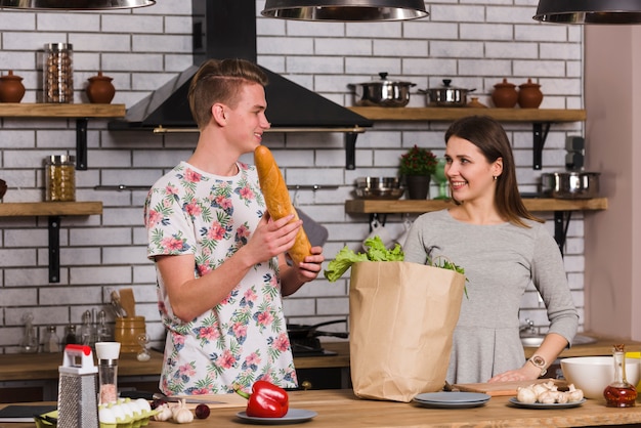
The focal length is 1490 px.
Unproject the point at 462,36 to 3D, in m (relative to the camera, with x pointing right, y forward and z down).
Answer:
(0.75, 7.84, -0.93)

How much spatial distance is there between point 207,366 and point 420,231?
3.50 feet

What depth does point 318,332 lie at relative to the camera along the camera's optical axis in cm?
692

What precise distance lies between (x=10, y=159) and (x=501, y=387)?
354cm

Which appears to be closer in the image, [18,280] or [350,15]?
[350,15]

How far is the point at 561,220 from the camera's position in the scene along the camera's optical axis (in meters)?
8.07

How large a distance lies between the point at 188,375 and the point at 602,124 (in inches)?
163

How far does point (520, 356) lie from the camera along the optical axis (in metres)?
5.03

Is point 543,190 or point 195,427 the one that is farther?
point 543,190

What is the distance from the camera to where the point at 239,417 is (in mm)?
3599

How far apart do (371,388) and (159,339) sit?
136 inches

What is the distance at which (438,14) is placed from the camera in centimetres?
778

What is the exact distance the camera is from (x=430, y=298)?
3921 millimetres

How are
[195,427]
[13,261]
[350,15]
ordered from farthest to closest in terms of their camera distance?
[13,261] > [350,15] > [195,427]

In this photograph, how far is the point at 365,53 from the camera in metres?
7.65

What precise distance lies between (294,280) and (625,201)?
3.58 m

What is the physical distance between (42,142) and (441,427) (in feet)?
13.1

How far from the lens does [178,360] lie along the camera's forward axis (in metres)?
4.28

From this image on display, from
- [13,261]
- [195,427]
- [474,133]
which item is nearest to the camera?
[195,427]

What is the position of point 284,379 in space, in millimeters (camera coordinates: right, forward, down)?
(-108, 4424, 491)

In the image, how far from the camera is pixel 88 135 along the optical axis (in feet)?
23.4

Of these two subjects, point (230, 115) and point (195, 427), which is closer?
point (195, 427)

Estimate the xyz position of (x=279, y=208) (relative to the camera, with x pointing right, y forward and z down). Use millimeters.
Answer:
(-113, 4050, -15)
